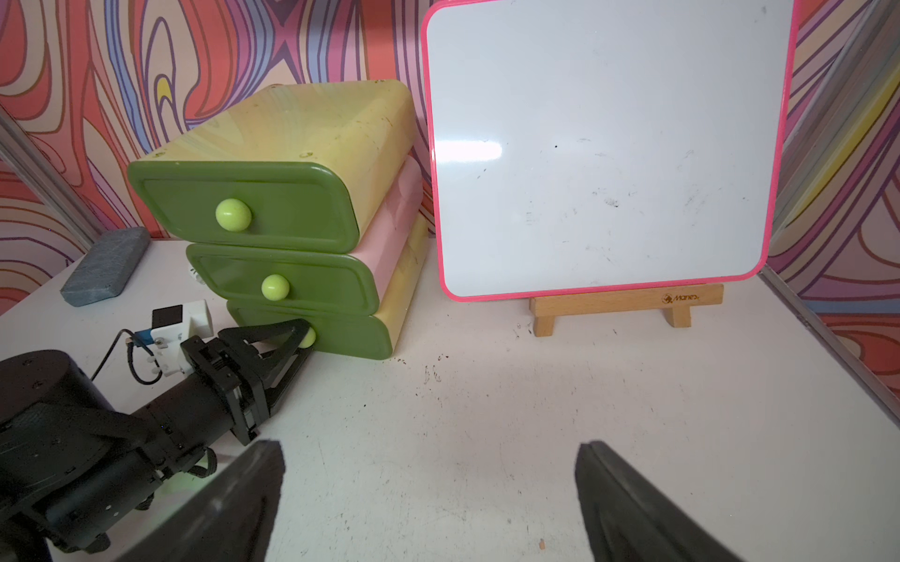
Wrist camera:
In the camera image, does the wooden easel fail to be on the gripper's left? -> yes
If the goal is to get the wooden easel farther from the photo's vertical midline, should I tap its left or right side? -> left
